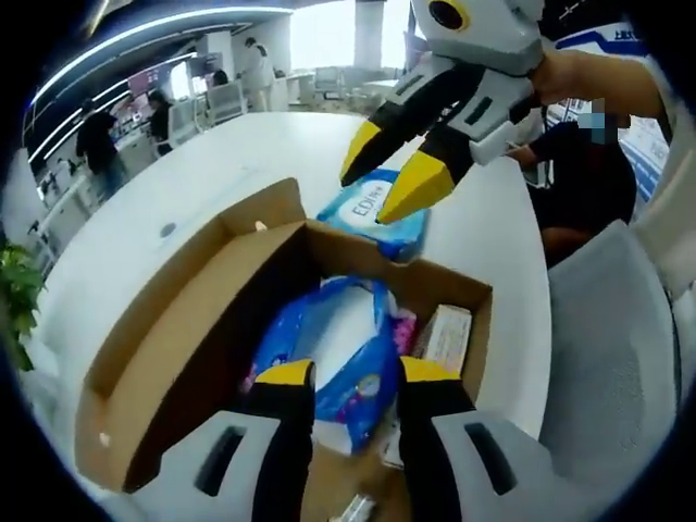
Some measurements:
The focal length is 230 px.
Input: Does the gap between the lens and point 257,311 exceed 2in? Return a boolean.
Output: True
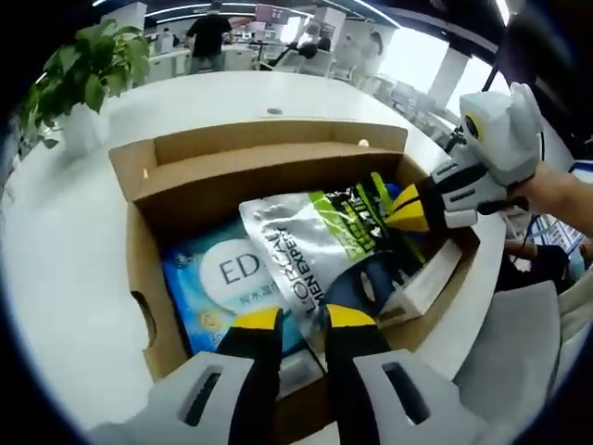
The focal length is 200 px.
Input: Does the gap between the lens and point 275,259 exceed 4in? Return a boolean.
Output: True
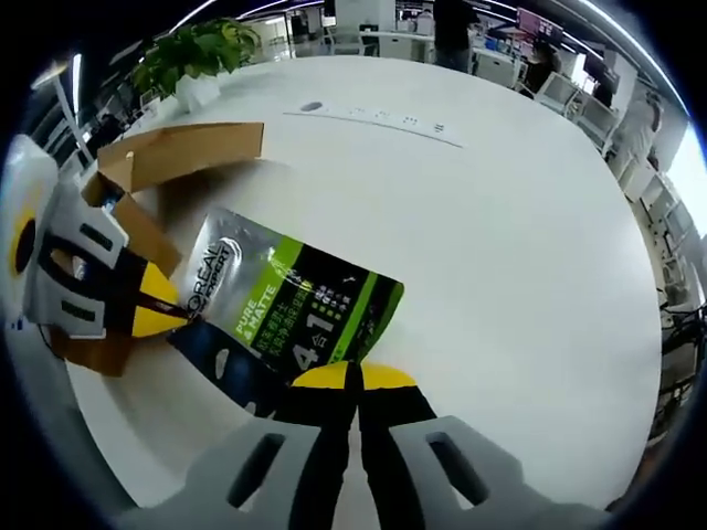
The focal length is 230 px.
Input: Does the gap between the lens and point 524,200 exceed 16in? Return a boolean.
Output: False
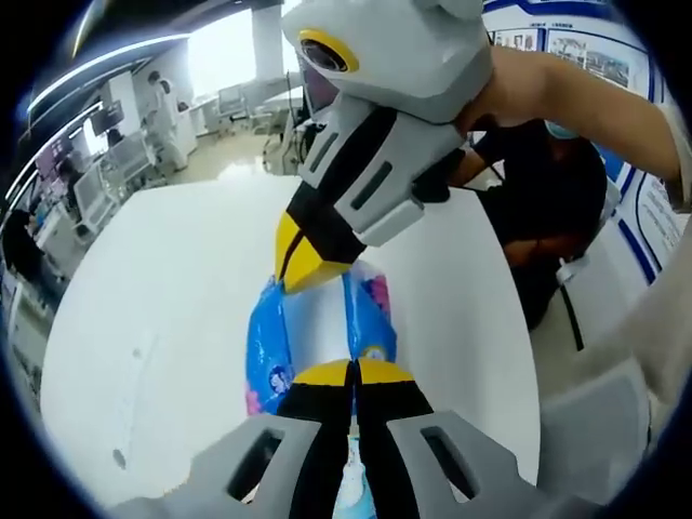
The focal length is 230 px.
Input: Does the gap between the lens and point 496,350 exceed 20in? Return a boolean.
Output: False
